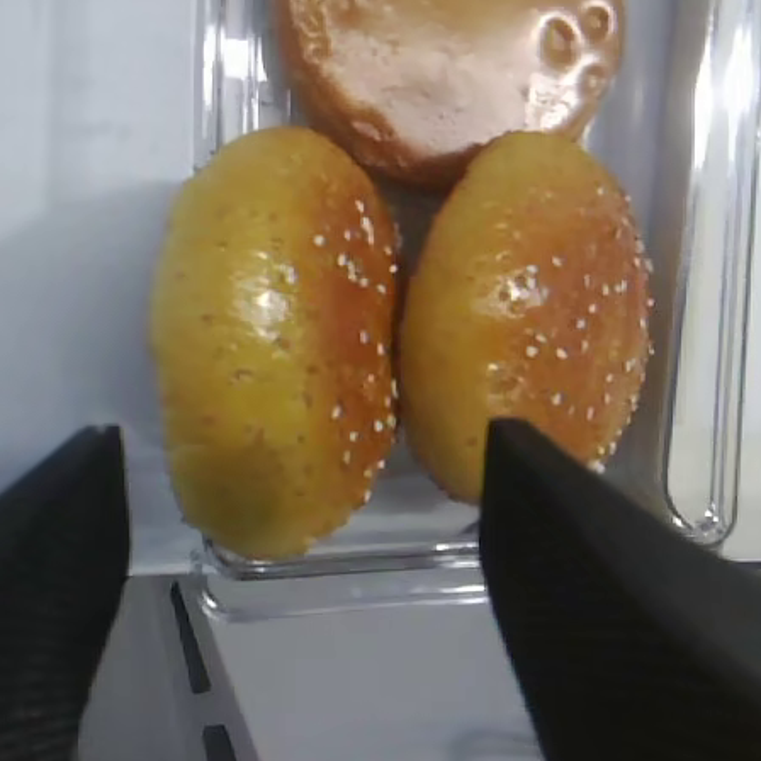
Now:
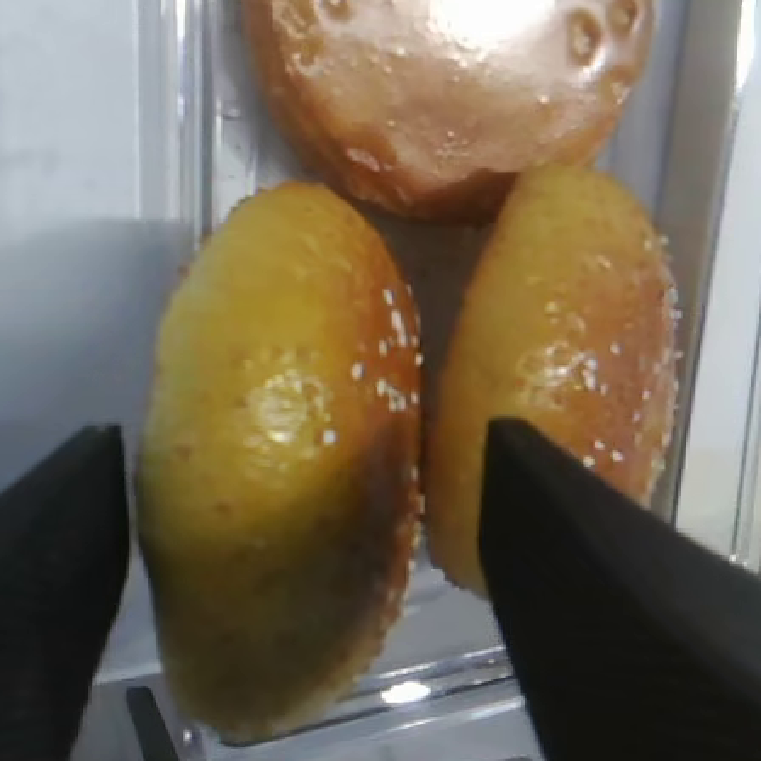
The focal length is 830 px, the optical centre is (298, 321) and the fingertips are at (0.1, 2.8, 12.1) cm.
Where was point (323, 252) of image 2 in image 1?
[304, 164]
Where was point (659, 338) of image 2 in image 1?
[612, 269]
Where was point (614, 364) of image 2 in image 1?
[556, 274]
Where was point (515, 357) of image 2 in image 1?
[467, 260]
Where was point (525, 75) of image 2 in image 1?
[509, 68]
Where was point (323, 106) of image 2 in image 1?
[333, 87]
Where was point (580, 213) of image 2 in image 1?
[534, 159]
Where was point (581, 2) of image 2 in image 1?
[558, 10]
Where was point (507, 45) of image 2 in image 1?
[493, 43]
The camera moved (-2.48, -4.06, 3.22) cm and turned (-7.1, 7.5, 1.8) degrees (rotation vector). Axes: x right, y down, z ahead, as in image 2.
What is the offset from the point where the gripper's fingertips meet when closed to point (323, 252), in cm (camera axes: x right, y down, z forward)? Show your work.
In image 1: (304, 164)
Lens distortion: small
Without the rotation = (304, 164) rotated by (7.1, -7.5, -1.8) degrees = (186, 54)
Disparity in y = 54 − 252 = -198 px
Pixels from centre = 54 − 321 = -267 px
Depth = (focal length × move down − pixels from centre × move ahead) / disparity = (830 × (-4.06) − (-267) × 3.22) / (-198) = (-3369.8 − (-859.74)) / (-198) = -2510.06 / (-198) = 12.7 cm
Right of the camera = (x − centre x) × depth / focal length = (323 − 298) × 12.7 / 830 = 0.4 cm
Down from the camera = (y − centre y) × depth / focal length = (252 − 321) × 12.7 / 830 = -1.1 cm
From the fingertips = (right, down, depth) − fingertips = (0.4, -1.1, 12.7) − (0.1, 2.8, 12.1) = (0.3, -3.9, 0.6) cm
Between the fingers? no
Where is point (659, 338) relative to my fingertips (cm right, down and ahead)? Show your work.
In image 1: (612, 269)
Lens distortion: small
Without the rotation = (612, 269) rotated by (7.1, -7.5, -1.8) degrees = (494, 160)
Disparity in y = 160 − 338 = -178 px
Pixels from centre = 160 − 321 = -161 px
Depth = (focal length × move down − pixels from centre × move ahead) / disparity = (830 × (-4.06) − (-161) × 3.22) / (-178) = (-3369.8 − (-518.42)) / (-178) = -2851.38 / (-178) = 16.0 cm
Right of the camera = (x − centre x) × depth / focal length = (659 − 298) × 16.0 / 830 = 7.0 cm
Down from the camera = (y − centre y) × depth / focal length = (338 − 321) × 16.0 / 830 = 0.3 cm
From the fingertips = (right, down, depth) − fingertips = (7.0, 0.3, 16.0) − (0.1, 2.8, 12.1) = (6.9, -2.5, 3.9) cm
Between the fingers? no
